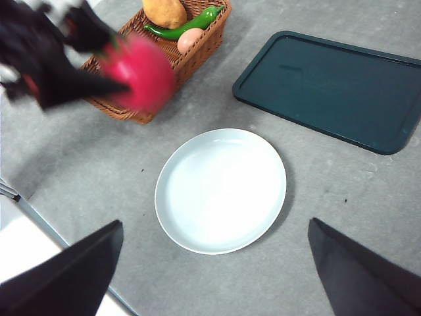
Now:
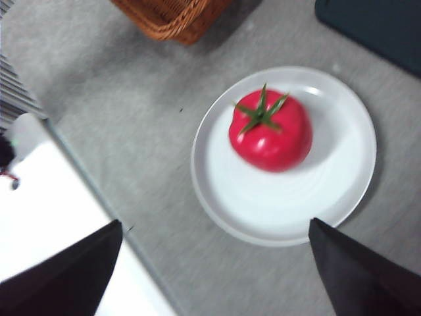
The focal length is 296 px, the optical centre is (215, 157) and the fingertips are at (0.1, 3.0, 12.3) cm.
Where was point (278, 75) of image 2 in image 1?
[213, 135]
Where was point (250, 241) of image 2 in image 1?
[209, 257]
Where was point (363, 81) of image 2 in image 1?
[271, 133]
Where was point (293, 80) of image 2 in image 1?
[224, 137]
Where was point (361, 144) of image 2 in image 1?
[276, 173]
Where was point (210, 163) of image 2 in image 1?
[170, 204]
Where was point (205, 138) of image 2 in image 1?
[164, 186]
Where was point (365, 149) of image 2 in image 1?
[279, 176]
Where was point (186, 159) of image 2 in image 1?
[149, 207]
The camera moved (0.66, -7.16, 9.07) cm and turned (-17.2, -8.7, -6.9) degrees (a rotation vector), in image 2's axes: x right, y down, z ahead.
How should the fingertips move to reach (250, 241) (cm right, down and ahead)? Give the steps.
In image 1: (209, 257)
Lens distortion: small
With the camera's turn undone = (209, 257) rotated by (17.2, 8.7, 6.9) degrees = (247, 166)
Disparity in y = 166 - 241 = -75 px
Pixels from centre = 166 - 157 = 9 px
Depth = (focal length * move down - pixels from centre * move ahead) / disparity = (296 * (-7.16) - 9 * 9.07) / (-75) = (-2119.36 - 81.63) / (-75) = -2200.99 / (-75) = 29.3 cm
Right of the camera = (x - centre x) * depth / focal length = (250 - 215) * 29.3 / 296 = 3.5 cm
Down from the camera = (y - centre y) * depth / focal length = (241 - 157) * 29.3 / 296 = 8.3 cm
From the fingertips = (right, down, depth) - fingertips = (3.5, 8.3, 29.3) - (0.1, 3.0, 12.3) = (3.4, 5.3, 17.0) cm
Is that point where the fingertips would close? no
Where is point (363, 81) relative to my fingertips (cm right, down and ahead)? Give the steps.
In image 1: (271, 133)
Lens distortion: small
With the camera's turn undone = (271, 133) rotated by (17.2, 8.7, 6.9) degrees = (334, 46)
Disparity in y = 46 - 81 = -35 px
Pixels from centre = 46 - 157 = -111 px
Depth = (focal length * move down - pixels from centre * move ahead) / disparity = (296 * (-7.16) - (-111) * 9.07) / (-35) = (-2119.36 - (-1006.77)) / (-35) = -1112.59 / (-35) = 31.8 cm
Right of the camera ~ 15.7 cm
Down from the camera ~ -8.1 cm
From the fingertips = (right, down, depth) - fingertips = (15.7, -8.1, 31.8) - (0.1, 3.0, 12.3) = (15.6, -11.1, 19.5) cm
Is that point where the fingertips would close? no
